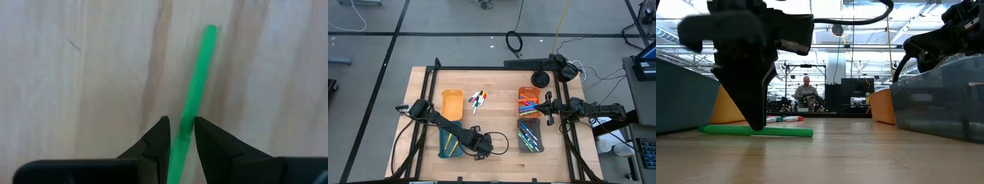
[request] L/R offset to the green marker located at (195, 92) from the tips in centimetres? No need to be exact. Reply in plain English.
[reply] Measured sideways from the fingers, the position of the green marker located at (195, 92) is 1 centimeter right.
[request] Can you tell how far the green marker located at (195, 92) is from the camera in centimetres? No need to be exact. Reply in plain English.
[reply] The distance between the camera and the green marker located at (195, 92) comes out to 11 centimeters.
